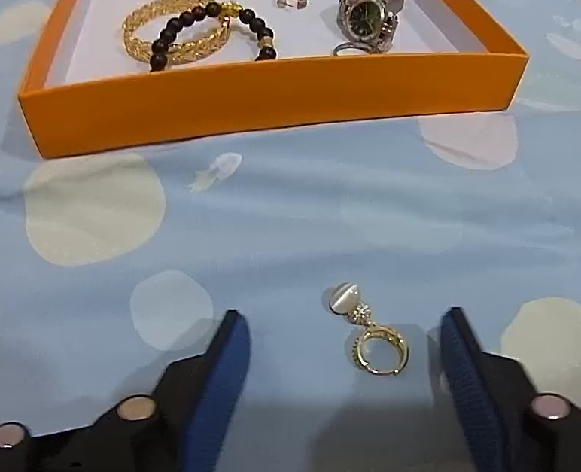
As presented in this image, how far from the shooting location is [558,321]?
0.13m

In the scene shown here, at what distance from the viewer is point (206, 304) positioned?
135 millimetres

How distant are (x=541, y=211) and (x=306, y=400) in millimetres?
113

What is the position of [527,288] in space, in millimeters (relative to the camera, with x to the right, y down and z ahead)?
(78, 19, 139)

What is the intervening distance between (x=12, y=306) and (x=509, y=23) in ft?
1.00

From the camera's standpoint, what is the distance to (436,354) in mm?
127

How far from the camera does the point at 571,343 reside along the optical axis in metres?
0.13

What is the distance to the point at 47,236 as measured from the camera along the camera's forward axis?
0.14 metres

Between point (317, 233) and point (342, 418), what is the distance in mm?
60

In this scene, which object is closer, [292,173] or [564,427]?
[564,427]

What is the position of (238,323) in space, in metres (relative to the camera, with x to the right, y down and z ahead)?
(-0.014, 0.022, 0.118)

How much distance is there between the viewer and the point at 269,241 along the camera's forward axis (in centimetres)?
14.7

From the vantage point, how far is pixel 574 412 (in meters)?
0.07

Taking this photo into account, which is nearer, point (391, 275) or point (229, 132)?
point (391, 275)

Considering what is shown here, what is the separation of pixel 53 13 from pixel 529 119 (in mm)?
228

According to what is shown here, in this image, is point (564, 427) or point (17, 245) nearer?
point (564, 427)

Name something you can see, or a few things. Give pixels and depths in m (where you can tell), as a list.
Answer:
- bedsheet [266,220]: 0.152 m
- gold hoop earring [367,340]

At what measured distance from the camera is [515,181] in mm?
167
